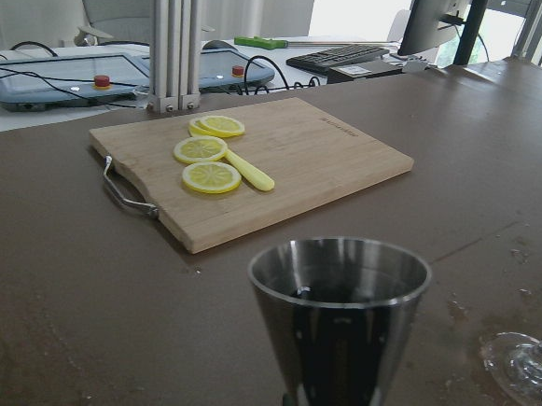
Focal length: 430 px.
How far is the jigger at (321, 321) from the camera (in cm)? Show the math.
Real span ~ 5.3 cm
Endpoints: (265, 321), (411, 321)
Span in pixels = 411 - 265 = 146 px
Depth = focal length * real span / span in pixels = 430 * 5.3 / 146 = 15.6 cm
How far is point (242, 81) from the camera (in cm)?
102.5
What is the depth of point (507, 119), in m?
0.837
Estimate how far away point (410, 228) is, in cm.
46.1
